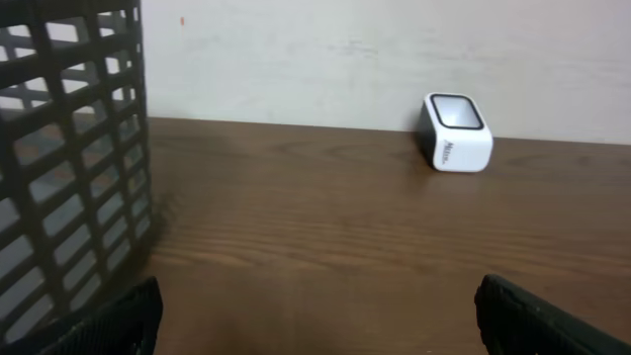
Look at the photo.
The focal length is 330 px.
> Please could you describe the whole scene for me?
A brown wood-grain surface stretches back to a pale wall, with a small white block-like item with a dark-edged top standing near the wall on the right. A dark lattice-sided basket takes up the left side. The black tips of a gripper show at the bottom, and they aren't holding anything.
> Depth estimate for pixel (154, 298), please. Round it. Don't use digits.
nine centimetres
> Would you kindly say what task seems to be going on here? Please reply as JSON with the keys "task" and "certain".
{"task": "possibly picking up the small item near the wall, perhaps to put it in the basket", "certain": false}
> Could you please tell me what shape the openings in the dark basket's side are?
Roughly rectangular, with rounded corners
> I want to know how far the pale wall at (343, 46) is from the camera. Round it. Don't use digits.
fifty-five centimetres
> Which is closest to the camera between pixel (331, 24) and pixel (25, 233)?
pixel (25, 233)
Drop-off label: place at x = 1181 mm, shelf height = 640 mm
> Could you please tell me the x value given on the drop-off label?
1181 mm
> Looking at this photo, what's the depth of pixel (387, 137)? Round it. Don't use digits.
sixty centimetres
